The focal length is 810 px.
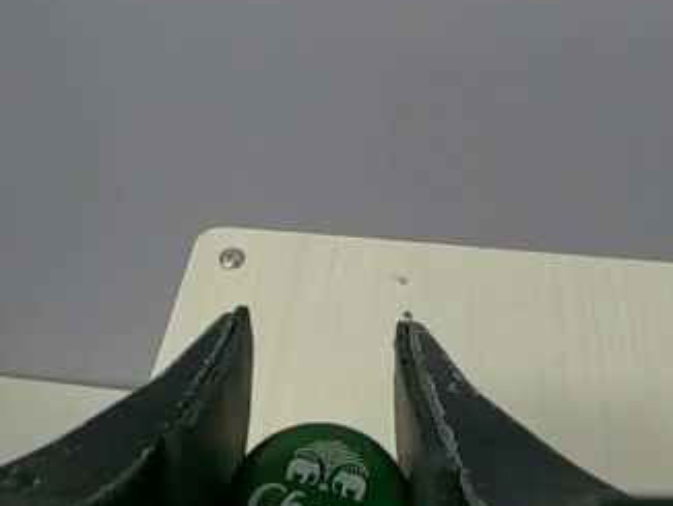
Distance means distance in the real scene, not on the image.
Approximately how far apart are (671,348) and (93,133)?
1.163 feet

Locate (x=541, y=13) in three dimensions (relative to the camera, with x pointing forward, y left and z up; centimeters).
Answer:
(39.6, -10.2, 11.9)

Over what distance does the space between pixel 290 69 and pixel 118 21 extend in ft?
0.31

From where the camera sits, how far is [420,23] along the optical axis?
0.41m

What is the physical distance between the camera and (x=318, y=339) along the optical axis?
0.34m

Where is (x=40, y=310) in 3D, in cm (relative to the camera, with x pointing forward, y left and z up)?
(66.1, 24.0, -4.7)

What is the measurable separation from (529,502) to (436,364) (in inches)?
1.87

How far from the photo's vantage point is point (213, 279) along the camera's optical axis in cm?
36.6

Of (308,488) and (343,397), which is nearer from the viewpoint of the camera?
(308,488)

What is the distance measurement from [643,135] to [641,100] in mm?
24

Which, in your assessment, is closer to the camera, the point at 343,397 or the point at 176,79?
the point at 343,397

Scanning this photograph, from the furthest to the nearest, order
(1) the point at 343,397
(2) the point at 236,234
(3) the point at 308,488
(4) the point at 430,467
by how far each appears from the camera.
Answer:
(2) the point at 236,234, (1) the point at 343,397, (3) the point at 308,488, (4) the point at 430,467

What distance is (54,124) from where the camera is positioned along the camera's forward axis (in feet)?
1.65

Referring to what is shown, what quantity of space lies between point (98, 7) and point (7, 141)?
0.441 feet

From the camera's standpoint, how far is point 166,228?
56.1 cm

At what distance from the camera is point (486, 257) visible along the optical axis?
371mm

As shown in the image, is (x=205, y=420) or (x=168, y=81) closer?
(x=205, y=420)

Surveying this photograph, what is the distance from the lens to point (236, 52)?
0.44m

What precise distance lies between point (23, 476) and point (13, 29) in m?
0.43

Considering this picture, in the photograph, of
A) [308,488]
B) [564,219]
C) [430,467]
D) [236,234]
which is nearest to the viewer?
[430,467]

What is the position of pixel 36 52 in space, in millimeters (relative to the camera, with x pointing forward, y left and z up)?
(461, 170, 114)

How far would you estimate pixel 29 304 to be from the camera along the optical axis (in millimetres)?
656

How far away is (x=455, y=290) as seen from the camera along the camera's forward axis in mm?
359
